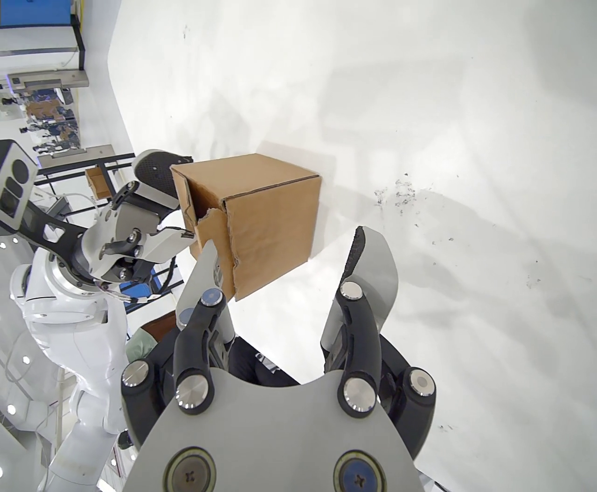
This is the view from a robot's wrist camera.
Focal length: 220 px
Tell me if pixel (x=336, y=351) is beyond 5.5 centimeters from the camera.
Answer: yes
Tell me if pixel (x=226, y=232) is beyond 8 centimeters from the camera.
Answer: yes
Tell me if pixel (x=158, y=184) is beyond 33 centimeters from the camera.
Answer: no
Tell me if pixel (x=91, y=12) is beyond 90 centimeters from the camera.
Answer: yes
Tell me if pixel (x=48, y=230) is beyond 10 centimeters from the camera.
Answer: yes
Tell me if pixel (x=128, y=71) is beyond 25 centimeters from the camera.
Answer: yes
